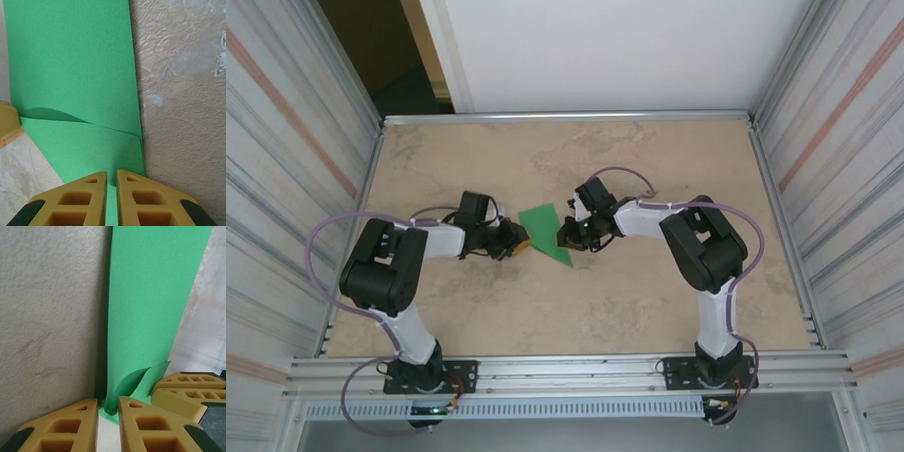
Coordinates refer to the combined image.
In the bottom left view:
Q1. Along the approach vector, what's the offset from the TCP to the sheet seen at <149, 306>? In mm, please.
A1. The fingertips would draw level with the sheet seen at <149, 306> after a forward move of 31 mm.

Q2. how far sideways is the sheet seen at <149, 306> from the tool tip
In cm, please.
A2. For the fingers to line up with the sheet seen at <149, 306>, the hand should shift 2.4 cm to the right.

